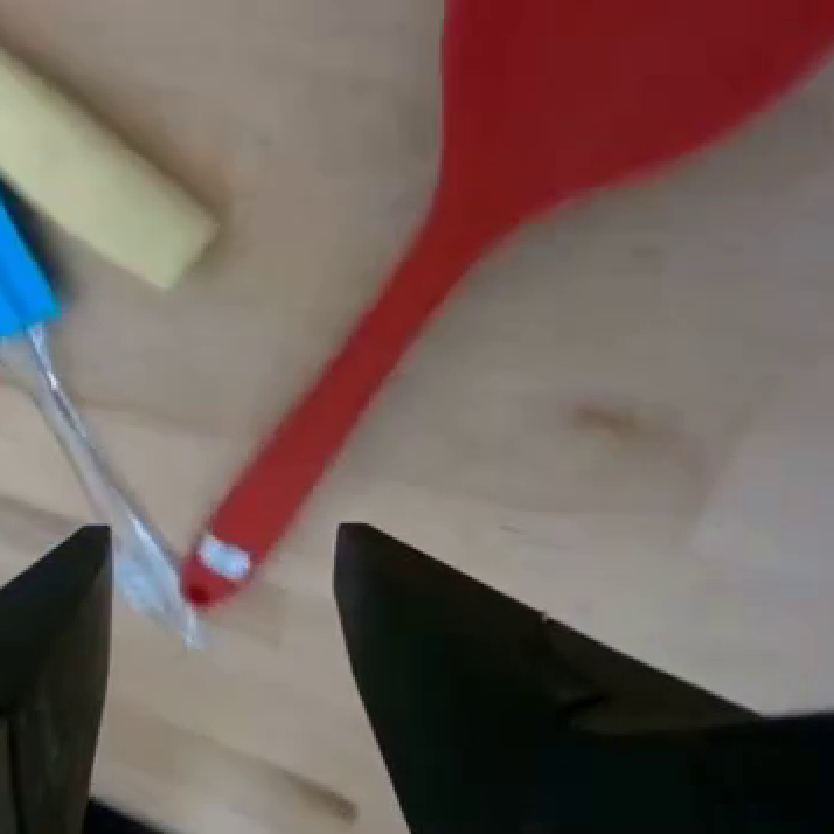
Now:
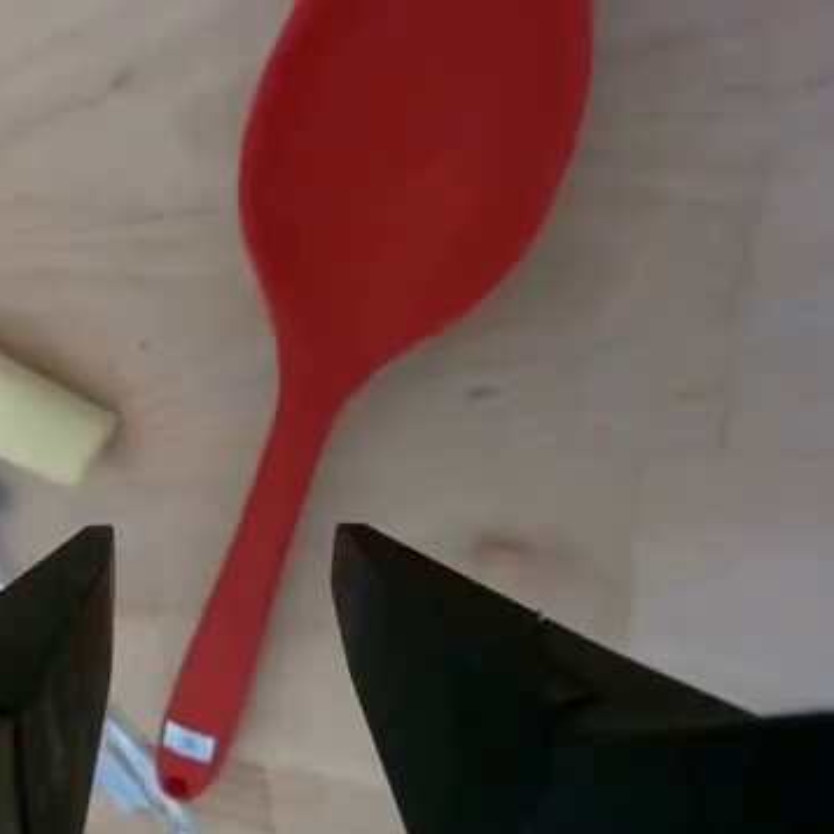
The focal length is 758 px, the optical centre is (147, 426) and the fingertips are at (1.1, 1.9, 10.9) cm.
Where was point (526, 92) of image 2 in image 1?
out of view
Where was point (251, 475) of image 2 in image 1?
[359, 310]
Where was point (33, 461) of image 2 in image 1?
[127, 258]
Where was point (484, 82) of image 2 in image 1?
out of view
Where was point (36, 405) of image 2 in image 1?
[142, 193]
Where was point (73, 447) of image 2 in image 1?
[171, 249]
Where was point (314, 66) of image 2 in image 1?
out of view
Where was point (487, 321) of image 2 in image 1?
[683, 174]
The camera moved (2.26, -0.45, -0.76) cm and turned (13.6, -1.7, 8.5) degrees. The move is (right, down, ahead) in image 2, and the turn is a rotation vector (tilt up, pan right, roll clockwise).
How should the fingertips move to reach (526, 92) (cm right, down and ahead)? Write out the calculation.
In image 1: out of view, so can't triangulate
Depth by eye ≈ 9.5 cm
Right of the camera = (x − centre x) × depth ÷ focal length = (526 − 147) × 9.5 ÷ 758 = 4.8 cm
Down from the camera = (y − centre y) × depth ÷ focal length = (92 − 426) × 9.5 ÷ 758 = -4.2 cm
From the fingertips = (right, down, depth) − fingertips = (4.8, -4.2, 9.5) − (1.1, 1.9, 10.9) = (3.7, -6.1, -1.4) cm
Between the fingers? no
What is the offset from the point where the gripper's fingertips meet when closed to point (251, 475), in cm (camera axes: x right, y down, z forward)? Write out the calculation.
In image 1: (359, 310)
Lens distortion: small
Corrected for the turn = (359, 310) rotated by (-13.6, 1.7, -8.5) degrees = (374, 458)
Disparity in x = 374 − 251 = 123 px
Pixels from centre = 374 − 147 = 227 px
Depth = (focal length × move right − pixels from centre × move ahead) ÷ disparity = (758 × 2.26 − 227 × (-0.76)) ÷ 123 = (1713.08 − (-172.52)) ÷ 123 = 1885.6 ÷ 123 = 15.3 cm
Right of the camera = (x − centre x) × depth ÷ focal length = (251 − 147) × 15.3 ÷ 758 = 2.1 cm
Down from the camera = (y − centre y) × depth ÷ focal length = (475 − 426) × 15.3 ÷ 758 = 1.0 cm
From the fingertips = (right, down, depth) − fingertips = (2.1, 1.0, 15.3) − (1.1, 1.9, 10.9) = (1.0, -0.9, 4.4) cm
Between the fingers? no
